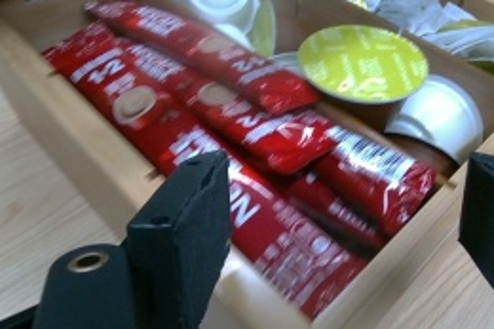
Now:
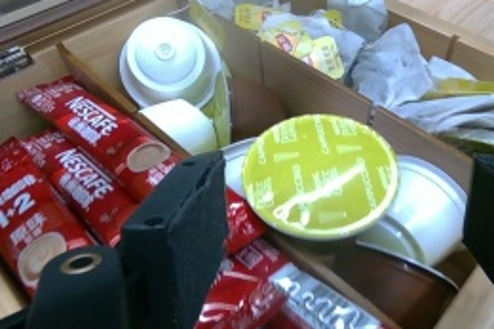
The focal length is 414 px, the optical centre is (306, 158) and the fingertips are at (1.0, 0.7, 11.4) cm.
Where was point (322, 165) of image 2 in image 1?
[364, 56]
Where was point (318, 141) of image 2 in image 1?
[360, 41]
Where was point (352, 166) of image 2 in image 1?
[389, 58]
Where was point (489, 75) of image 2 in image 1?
out of view
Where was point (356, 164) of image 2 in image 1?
[392, 57]
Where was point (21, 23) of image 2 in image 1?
out of view
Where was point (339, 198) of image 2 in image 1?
[380, 78]
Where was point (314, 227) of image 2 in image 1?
[360, 94]
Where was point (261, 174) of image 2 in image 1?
[314, 58]
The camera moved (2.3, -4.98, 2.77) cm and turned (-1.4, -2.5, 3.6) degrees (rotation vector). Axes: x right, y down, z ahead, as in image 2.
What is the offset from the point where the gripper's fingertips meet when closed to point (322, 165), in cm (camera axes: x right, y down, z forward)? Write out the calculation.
Match in image 1: (364, 56)
Lens distortion: small
With the camera's turn undone = (364, 56) rotated by (1.4, 2.5, -3.6) degrees = (376, 40)
Shift in y = 40 − 165 = -125 px
Pixels from centre = 40 − 158 = -118 px
Depth = (focal length × move down − pixels from centre × move ahead) ÷ shift = (414 × (-4.98) − (-118) × 2.77) ÷ (-125) = (-2061.72 − (-326.86)) ÷ (-125) = -1734.86 ÷ (-125) = 13.9 cm
Right of the camera = (x − centre x) × depth ÷ focal length = (322 − 306) × 13.9 ÷ 414 = 0.5 cm
Down from the camera = (y − centre y) × depth ÷ focal length = (165 − 158) × 13.9 ÷ 414 = 0.2 cm
From the fingertips = (right, down, depth) − fingertips = (0.5, 0.2, 13.9) − (1.0, 0.7, 11.4) = (-0.5, -0.5, 2.5) cm
Would the fingertips close on that exact spot? no
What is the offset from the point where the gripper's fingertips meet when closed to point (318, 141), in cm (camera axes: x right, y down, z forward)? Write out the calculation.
Match in image 1: (360, 41)
Lens distortion: small
With the camera's turn undone = (360, 41) rotated by (1.4, 2.5, -3.6) degrees = (371, 25)
Shift in y = 25 − 141 = -116 px
Pixels from centre = 25 − 158 = -133 px
Depth = (focal length × move down − pixels from centre × move ahead) ÷ shift = (414 × (-4.98) − (-133) × 2.77) ÷ (-116) = (-2061.72 − (-368.41)) ÷ (-116) = -1693.31 ÷ (-116) = 14.6 cm
Right of the camera = (x − centre x) × depth ÷ focal length = (318 − 306) × 14.6 ÷ 414 = 0.4 cm
Down from the camera = (y − centre y) × depth ÷ focal length = (141 − 158) × 14.6 ÷ 414 = -0.6 cm
From the fingertips = (right, down, depth) − fingertips = (0.4, -0.6, 14.6) − (1.0, 0.7, 11.4) = (-0.6, -1.3, 3.2) cm
Would the fingertips close on that exact spot? no
